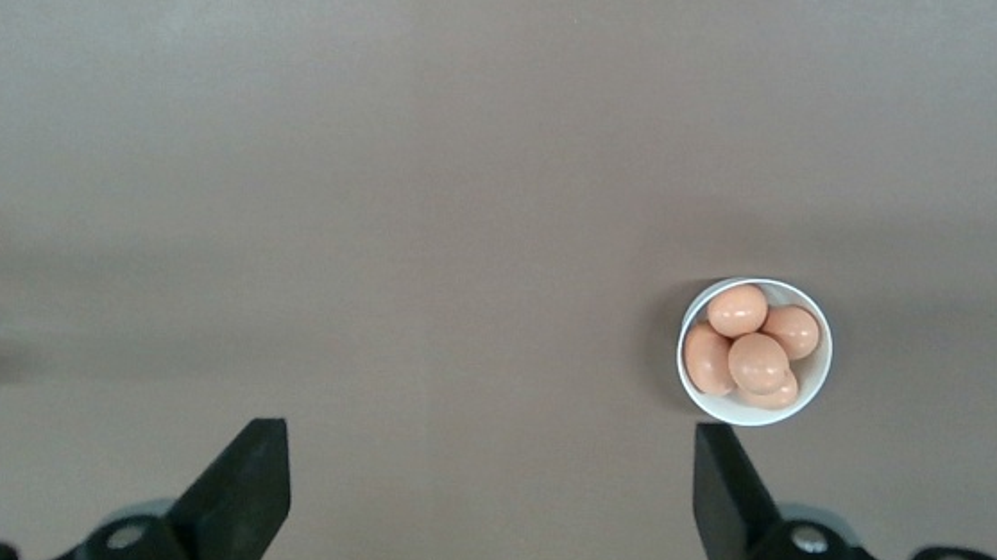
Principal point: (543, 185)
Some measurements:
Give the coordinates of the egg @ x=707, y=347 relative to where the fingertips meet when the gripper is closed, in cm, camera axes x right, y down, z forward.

13.6, 6.4, 36.2

